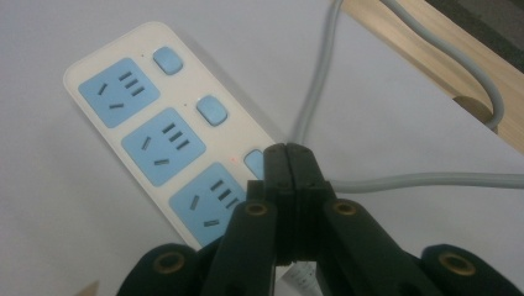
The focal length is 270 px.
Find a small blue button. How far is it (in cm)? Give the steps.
Position in the image: (166, 58)
Edge pixels: (161, 66), (176, 53)
Apparent size = sqrt((176 - 161)^2 + (66 - 53)^2) = 20 px
True size: about 1.2 cm
Depth = focal length * true size / apparent size = 270 * 1.2 / 20 = 16.2 cm
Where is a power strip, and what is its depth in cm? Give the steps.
Position in the image: (184, 137)
Edge pixels: (126, 166), (224, 89)
Apparent size = sqrt((224 - 126)^2 + (166 - 89)^2) = 125 px
True size: about 7.0 cm
Depth = focal length * true size / apparent size = 270 * 7.0 / 125 = 15.1 cm
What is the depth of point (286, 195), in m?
0.082
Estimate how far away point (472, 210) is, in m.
0.189
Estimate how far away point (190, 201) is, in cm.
14.1
